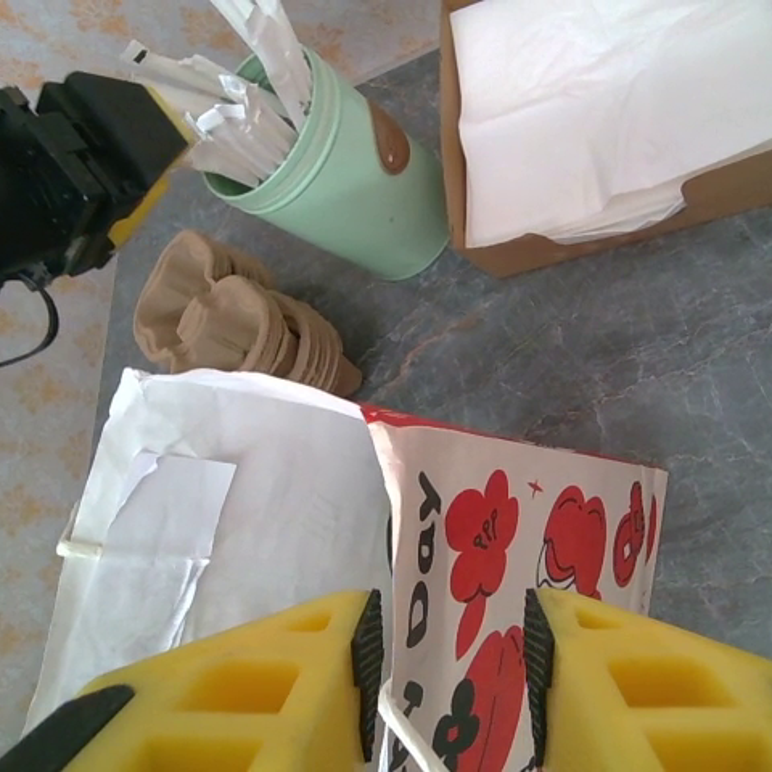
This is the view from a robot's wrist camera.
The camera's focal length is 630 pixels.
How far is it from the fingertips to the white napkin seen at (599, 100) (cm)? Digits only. 37
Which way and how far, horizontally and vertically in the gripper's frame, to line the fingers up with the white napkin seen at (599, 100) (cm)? right by 9; up by 6
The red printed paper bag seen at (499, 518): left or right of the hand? right
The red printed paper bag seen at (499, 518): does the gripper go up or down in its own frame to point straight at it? down
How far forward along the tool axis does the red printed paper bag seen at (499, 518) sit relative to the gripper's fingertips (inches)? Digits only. 3
